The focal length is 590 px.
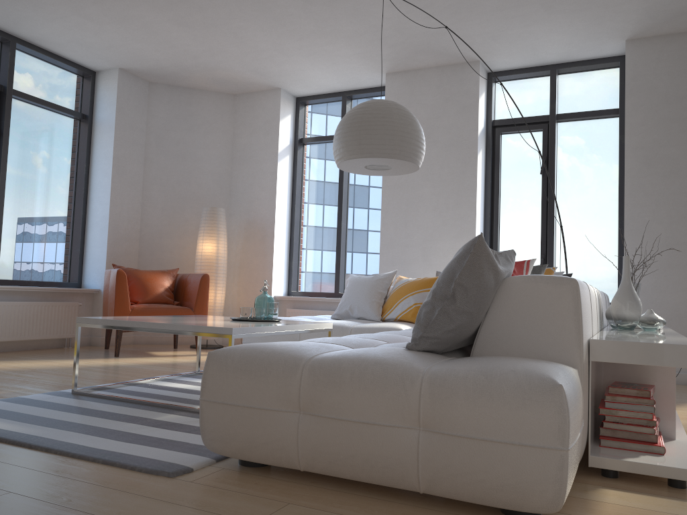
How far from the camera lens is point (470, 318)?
2134 millimetres

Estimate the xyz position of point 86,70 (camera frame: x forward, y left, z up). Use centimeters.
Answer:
(647, 280, 203)

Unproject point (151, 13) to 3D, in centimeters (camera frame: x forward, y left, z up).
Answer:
(515, 166, 211)

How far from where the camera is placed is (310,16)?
5087 millimetres

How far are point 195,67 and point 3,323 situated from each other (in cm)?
317

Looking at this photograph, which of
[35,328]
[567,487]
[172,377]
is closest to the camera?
[567,487]

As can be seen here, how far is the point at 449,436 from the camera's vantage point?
1719mm

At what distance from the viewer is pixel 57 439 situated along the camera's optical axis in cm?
235

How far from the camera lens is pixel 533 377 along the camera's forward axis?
5.49 feet

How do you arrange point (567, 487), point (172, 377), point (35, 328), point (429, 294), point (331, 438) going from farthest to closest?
point (35, 328)
point (172, 377)
point (429, 294)
point (331, 438)
point (567, 487)

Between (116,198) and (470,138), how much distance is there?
3784mm

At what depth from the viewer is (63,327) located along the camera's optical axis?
5.88m

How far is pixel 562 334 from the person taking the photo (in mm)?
2094

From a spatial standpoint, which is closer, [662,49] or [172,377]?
[172,377]

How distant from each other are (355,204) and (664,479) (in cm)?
502

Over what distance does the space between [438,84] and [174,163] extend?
3.11 m

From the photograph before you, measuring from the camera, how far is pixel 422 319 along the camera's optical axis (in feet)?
7.05

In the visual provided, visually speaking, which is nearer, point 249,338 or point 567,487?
point 567,487

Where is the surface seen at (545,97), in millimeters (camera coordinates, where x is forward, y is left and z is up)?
(6034, -2045, 1623)

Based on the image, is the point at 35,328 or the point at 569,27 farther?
the point at 35,328

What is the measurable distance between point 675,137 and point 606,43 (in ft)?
3.49

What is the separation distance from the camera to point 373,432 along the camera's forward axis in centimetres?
183

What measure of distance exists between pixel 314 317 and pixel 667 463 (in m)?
3.22
